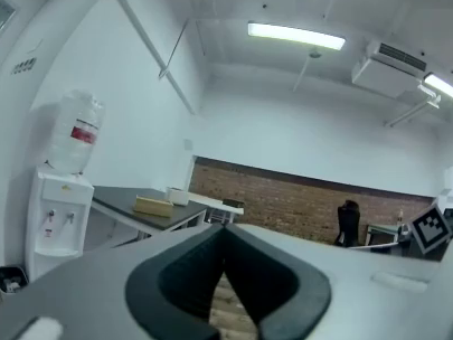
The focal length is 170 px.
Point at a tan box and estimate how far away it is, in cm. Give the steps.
Location: (152, 207)
Opposite edges: (134, 204), (172, 210)
Apparent size = sqrt((172 - 134)**2 + (210 - 204)**2) = 38 px
True size ~ 22.6 cm
Depth = focal length * true size / apparent size = 170 * 22.6 / 38 = 101.1 cm
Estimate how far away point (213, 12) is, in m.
1.935
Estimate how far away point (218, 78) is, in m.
3.254
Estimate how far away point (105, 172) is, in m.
1.247
